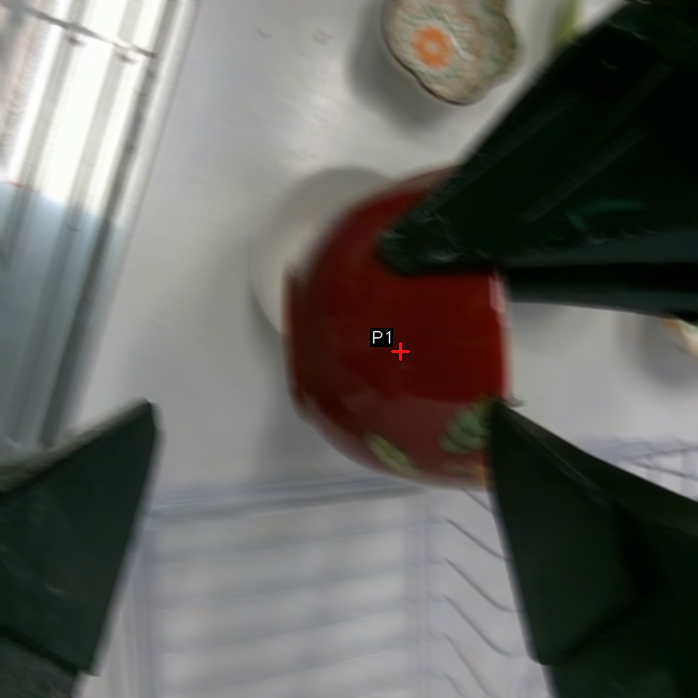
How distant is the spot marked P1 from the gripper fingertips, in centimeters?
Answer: Around 3 cm to the spot marked P1.
